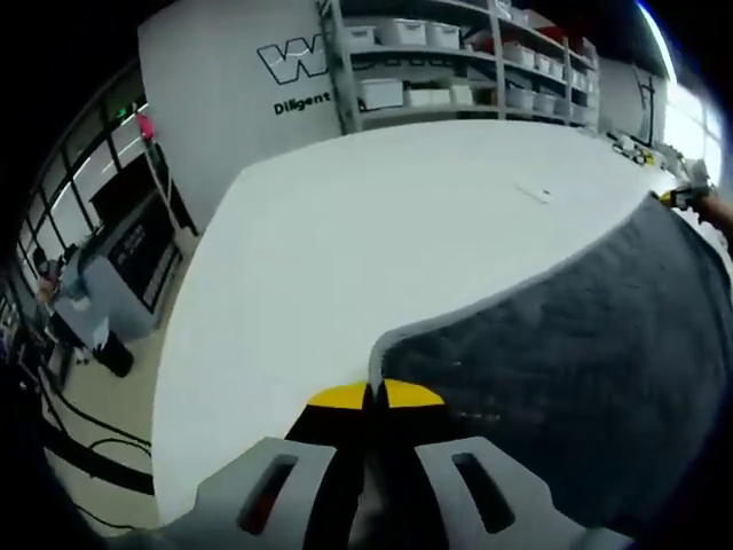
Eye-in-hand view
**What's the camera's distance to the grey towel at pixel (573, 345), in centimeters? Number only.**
11.2

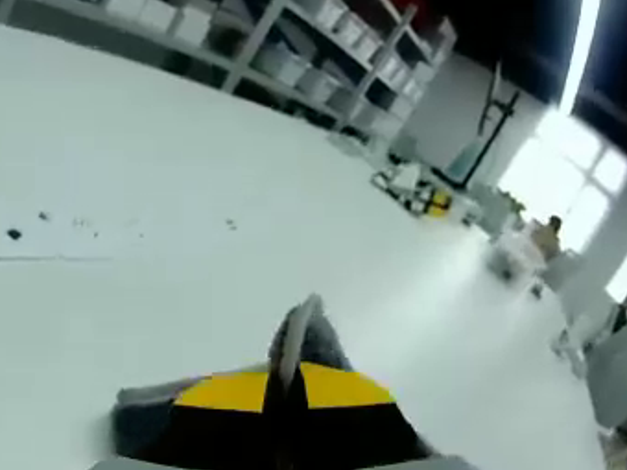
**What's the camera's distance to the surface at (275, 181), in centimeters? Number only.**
62.6

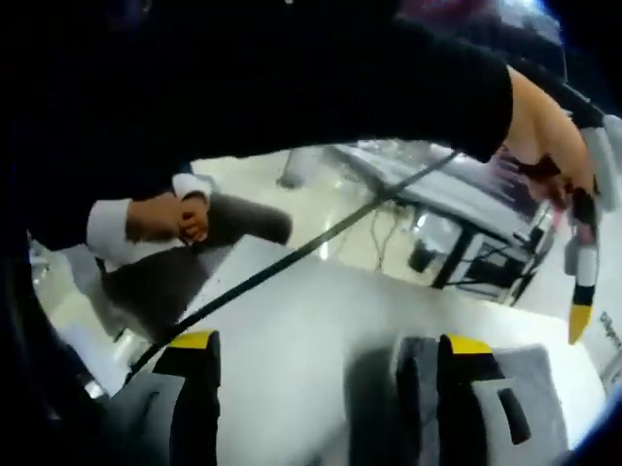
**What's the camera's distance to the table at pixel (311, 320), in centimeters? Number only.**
16.8

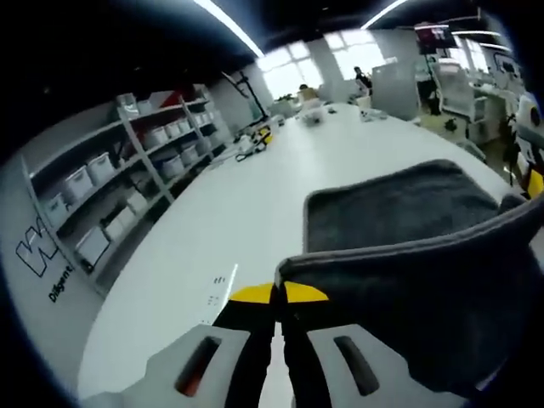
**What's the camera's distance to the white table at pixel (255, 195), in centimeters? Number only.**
51.1

